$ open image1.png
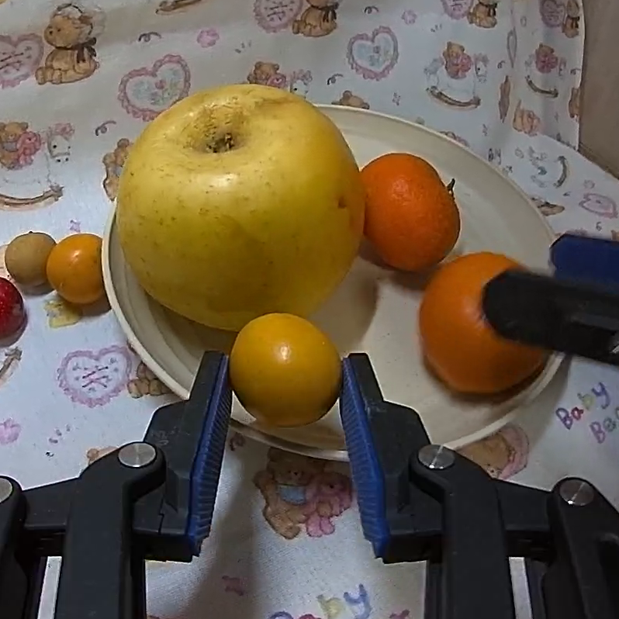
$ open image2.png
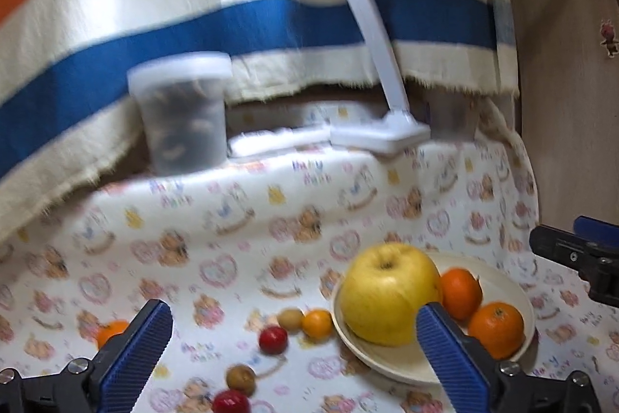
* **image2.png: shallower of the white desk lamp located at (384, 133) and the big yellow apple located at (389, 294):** big yellow apple
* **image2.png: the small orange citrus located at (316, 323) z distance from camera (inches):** 9.6
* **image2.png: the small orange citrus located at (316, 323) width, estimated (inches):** 1.1
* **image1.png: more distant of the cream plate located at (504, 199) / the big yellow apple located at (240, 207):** cream plate
